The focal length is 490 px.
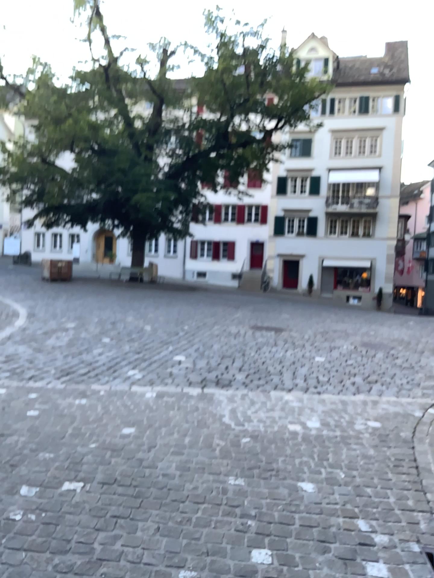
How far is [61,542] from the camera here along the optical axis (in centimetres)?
222

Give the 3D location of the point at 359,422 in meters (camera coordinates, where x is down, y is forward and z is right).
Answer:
(1.19, 4.15, 1.22)

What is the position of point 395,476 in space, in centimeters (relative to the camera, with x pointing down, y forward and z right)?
(127, 318, 117)

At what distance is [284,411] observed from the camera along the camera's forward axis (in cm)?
438

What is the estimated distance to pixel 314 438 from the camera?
377 cm

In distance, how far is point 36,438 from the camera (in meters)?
3.37

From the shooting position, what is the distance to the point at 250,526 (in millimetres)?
2477

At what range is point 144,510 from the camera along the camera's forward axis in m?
2.54

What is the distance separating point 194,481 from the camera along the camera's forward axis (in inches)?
115

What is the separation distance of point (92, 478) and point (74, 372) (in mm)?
2167

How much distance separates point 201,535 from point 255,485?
653 millimetres

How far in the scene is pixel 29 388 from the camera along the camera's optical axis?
4324 millimetres

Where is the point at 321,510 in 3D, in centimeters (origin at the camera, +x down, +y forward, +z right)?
(126, 269, 58)

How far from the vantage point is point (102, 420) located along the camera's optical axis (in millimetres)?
3818

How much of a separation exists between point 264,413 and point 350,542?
189 cm
